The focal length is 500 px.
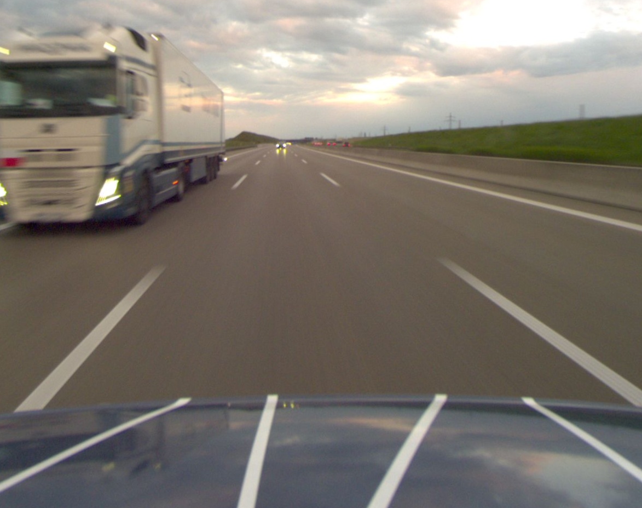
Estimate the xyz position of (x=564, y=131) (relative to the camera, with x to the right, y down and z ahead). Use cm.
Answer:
(2701, -1394, 5738)

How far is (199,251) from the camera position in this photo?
7684 mm

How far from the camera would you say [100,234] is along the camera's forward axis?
30.2 ft

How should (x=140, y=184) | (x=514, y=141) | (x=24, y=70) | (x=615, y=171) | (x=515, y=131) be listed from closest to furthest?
1. (x=24, y=70)
2. (x=140, y=184)
3. (x=615, y=171)
4. (x=514, y=141)
5. (x=515, y=131)

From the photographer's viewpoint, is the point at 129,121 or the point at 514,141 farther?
the point at 514,141

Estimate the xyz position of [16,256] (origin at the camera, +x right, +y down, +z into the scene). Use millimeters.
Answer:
(-4707, 65, 7409)

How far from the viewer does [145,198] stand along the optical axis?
366 inches

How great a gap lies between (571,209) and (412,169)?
566 inches

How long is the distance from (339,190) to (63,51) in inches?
402

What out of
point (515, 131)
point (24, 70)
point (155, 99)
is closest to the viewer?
point (24, 70)

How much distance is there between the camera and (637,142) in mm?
43648

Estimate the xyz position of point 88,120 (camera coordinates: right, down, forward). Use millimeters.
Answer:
(-3911, -2179, 7742)

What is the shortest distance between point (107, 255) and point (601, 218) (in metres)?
9.20

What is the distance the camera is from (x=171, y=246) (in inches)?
319

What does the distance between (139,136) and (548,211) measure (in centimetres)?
882

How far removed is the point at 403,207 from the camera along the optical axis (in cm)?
1224

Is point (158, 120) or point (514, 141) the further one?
point (514, 141)

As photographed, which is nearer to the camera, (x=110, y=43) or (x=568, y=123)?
(x=110, y=43)

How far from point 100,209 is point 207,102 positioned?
33.2ft

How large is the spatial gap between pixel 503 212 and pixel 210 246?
265 inches

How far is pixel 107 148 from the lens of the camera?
788 centimetres

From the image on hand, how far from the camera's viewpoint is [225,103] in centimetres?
2305

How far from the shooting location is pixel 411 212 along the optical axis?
453 inches
